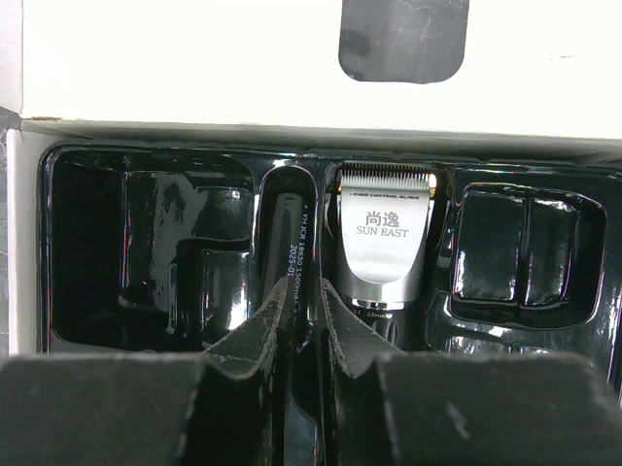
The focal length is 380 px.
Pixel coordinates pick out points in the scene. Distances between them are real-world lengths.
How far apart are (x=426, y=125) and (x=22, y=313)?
0.661ft

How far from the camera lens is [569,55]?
0.422ft

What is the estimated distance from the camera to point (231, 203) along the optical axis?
0.20 meters

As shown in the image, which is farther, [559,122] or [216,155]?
[216,155]

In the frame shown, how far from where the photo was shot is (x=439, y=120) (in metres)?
0.14

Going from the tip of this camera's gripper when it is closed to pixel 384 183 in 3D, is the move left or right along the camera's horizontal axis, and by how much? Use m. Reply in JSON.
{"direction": "right", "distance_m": 0.035}

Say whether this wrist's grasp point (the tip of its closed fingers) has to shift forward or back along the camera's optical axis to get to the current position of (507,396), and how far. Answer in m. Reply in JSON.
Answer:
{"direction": "back", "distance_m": 0.117}

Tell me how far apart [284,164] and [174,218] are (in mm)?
84

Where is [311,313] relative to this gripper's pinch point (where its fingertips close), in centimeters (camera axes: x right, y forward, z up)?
(0.3, 1.4, -1.3)

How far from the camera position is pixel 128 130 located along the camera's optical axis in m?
0.17

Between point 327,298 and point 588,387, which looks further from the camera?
point 327,298

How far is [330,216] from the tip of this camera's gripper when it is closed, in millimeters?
35

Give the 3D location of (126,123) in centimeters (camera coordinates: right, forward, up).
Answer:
(-7.9, 16.3, 4.7)

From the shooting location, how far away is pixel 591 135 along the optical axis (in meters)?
0.13

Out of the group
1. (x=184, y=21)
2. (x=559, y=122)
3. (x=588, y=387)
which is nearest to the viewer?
(x=588, y=387)

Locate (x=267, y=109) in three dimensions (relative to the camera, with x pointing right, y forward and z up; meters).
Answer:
(-0.016, 0.149, 0.049)

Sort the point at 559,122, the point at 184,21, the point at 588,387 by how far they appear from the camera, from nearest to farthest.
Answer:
the point at 588,387 → the point at 559,122 → the point at 184,21

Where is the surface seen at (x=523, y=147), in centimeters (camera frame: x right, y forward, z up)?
(7.9, 14.0, 3.2)

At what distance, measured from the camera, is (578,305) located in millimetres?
143

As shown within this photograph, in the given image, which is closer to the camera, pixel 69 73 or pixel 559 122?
pixel 559 122

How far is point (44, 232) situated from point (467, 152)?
0.635ft

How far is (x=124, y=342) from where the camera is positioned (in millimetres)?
186

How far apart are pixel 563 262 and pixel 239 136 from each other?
0.14 meters

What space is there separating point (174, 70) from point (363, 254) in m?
0.11

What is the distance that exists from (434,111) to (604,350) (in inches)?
4.24

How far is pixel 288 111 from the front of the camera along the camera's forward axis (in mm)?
148

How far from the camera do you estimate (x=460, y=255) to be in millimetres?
158
